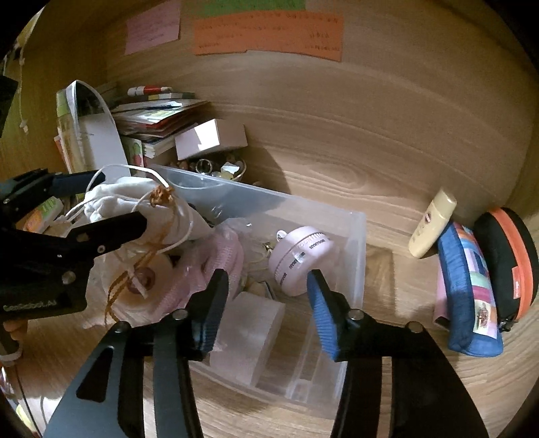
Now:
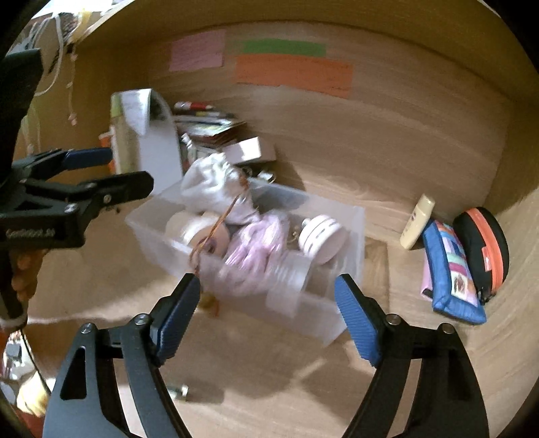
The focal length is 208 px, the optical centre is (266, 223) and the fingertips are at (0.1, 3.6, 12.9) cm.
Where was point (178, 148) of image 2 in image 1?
[121, 143]
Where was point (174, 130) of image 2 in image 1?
[113, 123]
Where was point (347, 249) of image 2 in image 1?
[341, 270]
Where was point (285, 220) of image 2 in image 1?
[246, 237]
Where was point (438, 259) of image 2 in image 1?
[458, 281]
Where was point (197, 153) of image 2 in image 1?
[144, 147]
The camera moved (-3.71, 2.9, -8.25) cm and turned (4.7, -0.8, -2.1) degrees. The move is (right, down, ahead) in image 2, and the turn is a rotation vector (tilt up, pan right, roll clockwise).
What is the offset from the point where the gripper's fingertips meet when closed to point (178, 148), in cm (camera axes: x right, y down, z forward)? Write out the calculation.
Match in image 1: (121, 143)
Lens distortion: too large to triangulate
Depth ≈ 29.6 cm
Right of the camera ≈ -14.2 cm
Down from the camera ≈ -12.0 cm
From the fingertips = (right, down, depth) - fingertips = (-14.2, -12.0, 29.6) - (0.1, 3.6, 12.9) = (-14.3, -15.6, 16.7) cm
Between the fingers? no
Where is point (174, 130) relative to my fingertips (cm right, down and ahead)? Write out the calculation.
Match in image 1: (113, 123)
Lens distortion: too large to triangulate
Depth ≈ 27.2 cm
Right of the camera ≈ -14.2 cm
Down from the camera ≈ -14.1 cm
From the fingertips = (right, down, depth) - fingertips = (-14.2, -14.1, 27.2) - (0.1, 3.6, 12.9) = (-14.3, -17.7, 14.3) cm
Between the fingers? no
